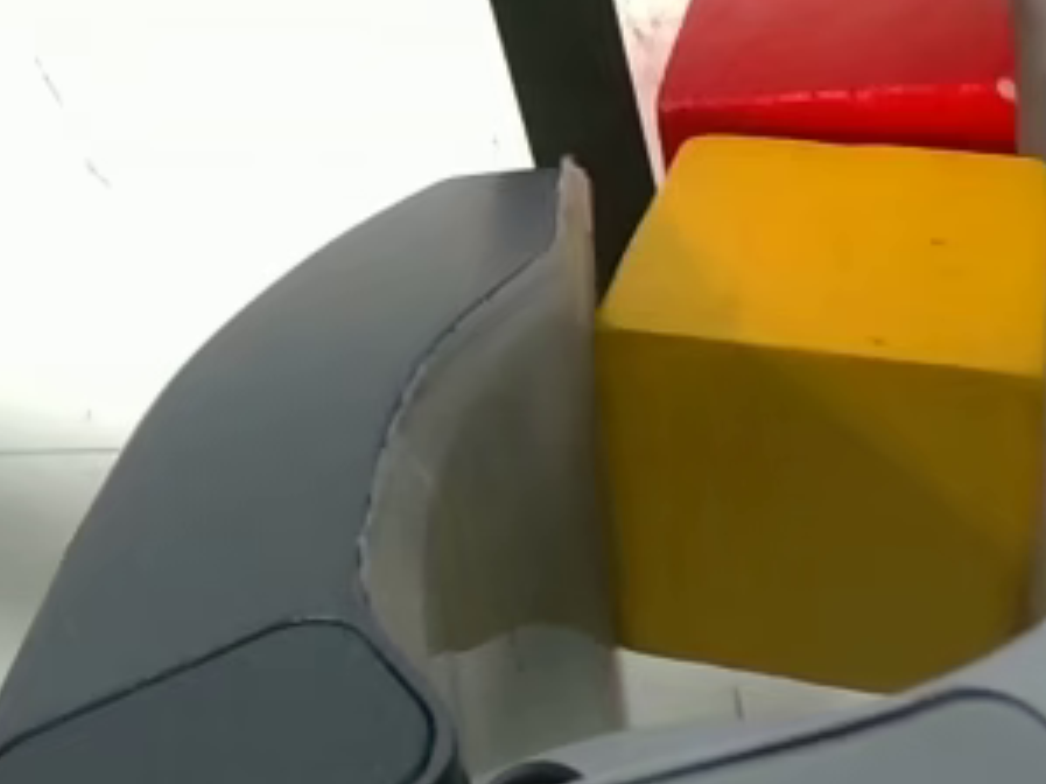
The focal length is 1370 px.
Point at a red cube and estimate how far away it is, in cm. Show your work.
Pixel: (848, 40)
Edge pixels: (667, 60), (1024, 49)
Apparent size = √((1024 − 667)² + (60 − 49)²) = 357 px
Physical size ≈ 4.1 cm
Depth = focal length × physical size ÷ apparent size = 1370 × 4.1 ÷ 357 = 15.7 cm
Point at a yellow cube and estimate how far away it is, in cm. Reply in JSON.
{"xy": [834, 418], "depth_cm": 11.9}
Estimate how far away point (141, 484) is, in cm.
8.7
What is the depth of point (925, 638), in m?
0.13
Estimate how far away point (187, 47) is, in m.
0.21
